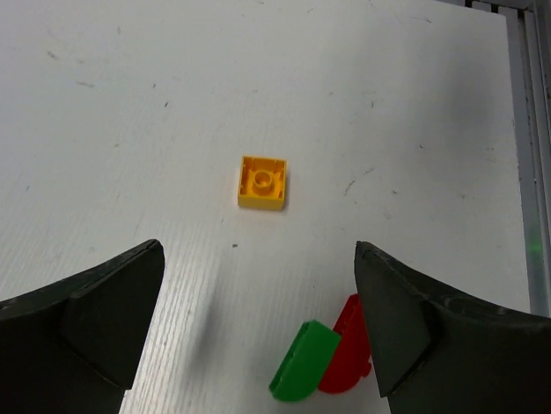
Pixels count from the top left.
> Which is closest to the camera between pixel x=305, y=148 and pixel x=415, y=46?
Pretty sure it's pixel x=305, y=148.
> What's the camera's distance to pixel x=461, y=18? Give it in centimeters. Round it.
Roughly 35 centimetres.
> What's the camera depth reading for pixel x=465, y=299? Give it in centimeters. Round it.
Its depth is about 8 centimetres.
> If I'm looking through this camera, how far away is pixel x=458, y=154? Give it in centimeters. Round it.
I'd say 29 centimetres.
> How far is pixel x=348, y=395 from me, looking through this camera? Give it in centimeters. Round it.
22 centimetres, roughly.
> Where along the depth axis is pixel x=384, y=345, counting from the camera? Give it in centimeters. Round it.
11 centimetres, roughly.
